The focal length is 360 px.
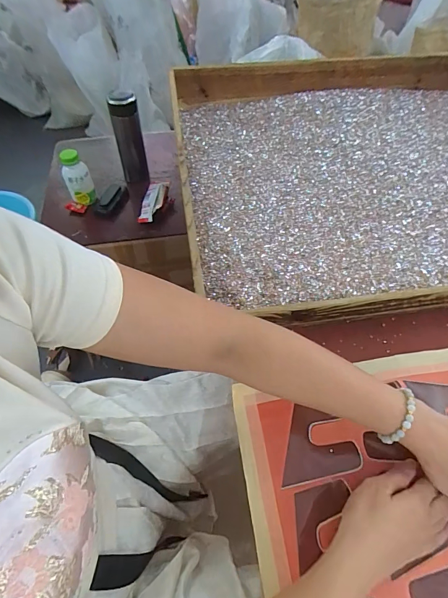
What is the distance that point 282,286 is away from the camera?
0.527 metres

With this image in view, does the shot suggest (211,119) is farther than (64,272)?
Yes

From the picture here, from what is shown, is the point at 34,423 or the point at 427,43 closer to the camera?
the point at 34,423

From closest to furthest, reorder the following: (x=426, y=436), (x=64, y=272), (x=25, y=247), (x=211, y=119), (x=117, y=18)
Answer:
(x=25, y=247)
(x=64, y=272)
(x=426, y=436)
(x=211, y=119)
(x=117, y=18)

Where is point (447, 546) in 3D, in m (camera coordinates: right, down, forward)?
(0.231, 0.256, 0.367)

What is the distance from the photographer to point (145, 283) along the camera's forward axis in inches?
12.38

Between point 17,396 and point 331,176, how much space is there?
62.3 cm

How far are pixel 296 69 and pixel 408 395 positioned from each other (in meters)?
0.723

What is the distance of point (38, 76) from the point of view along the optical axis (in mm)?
1698

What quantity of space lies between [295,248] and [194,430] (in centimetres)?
32.1

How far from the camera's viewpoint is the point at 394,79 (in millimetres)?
824

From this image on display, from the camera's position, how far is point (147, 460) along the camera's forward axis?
497 millimetres

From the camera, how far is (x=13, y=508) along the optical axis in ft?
0.778

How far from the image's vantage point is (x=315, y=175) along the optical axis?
26.30 inches

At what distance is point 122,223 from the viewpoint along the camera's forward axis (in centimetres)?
85.0

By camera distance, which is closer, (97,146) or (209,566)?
(209,566)

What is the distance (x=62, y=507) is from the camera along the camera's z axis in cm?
26.5

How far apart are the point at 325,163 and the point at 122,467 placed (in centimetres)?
62.3

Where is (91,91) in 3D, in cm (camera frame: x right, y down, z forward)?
(-61.9, -96.5, 165.7)

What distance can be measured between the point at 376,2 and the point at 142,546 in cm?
200.7

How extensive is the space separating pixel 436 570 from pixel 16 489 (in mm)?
401

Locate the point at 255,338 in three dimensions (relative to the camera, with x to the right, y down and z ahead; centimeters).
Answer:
(3.1, 3.9, 34.9)

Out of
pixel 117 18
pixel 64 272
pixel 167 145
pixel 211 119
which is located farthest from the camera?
pixel 117 18
